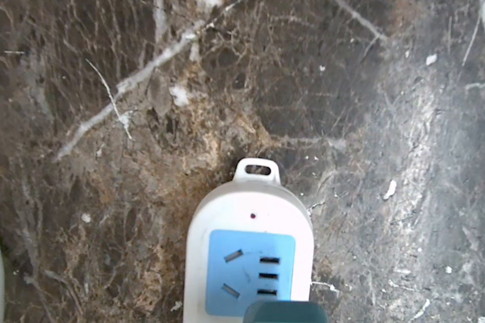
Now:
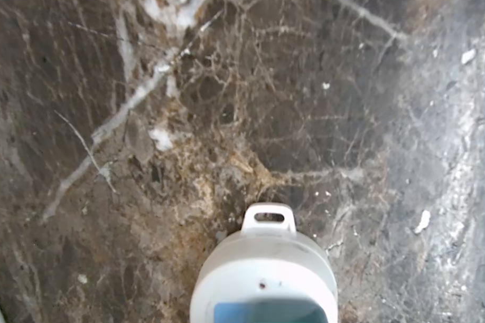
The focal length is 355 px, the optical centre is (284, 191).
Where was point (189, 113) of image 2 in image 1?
[207, 76]
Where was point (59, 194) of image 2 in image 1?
[78, 135]
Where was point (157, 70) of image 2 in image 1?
[184, 37]
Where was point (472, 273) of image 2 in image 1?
[426, 237]
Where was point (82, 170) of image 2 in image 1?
[103, 115]
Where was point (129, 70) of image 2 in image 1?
[159, 33]
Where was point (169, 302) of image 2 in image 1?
[165, 246]
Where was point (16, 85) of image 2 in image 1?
[54, 33]
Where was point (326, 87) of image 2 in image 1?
[322, 69]
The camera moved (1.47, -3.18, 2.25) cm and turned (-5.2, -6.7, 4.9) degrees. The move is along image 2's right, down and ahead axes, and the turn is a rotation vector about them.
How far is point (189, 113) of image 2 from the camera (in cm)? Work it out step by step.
Match in image 1: (207, 76)
Lens distortion: small, but non-square pixels can throw off triangulation
Depth ≈ 13.1 cm
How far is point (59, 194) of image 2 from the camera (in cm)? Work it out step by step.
Match in image 1: (78, 135)
Lens distortion: small
Corrected for the turn = (78, 135) rotated by (5.2, 6.7, -4.9) degrees = (122, 121)
Shift in y = 121 - 194 = -73 px
Pixels from centre = 121 - 191 = -70 px
Depth = (focal length * move down - pixels from centre * move ahead) / shift = (355 * (-3.18) - (-70) * 2.25) / (-73) = (-1128.9 - (-157.5)) / (-73) = -971.4 / (-73) = 13.3 cm
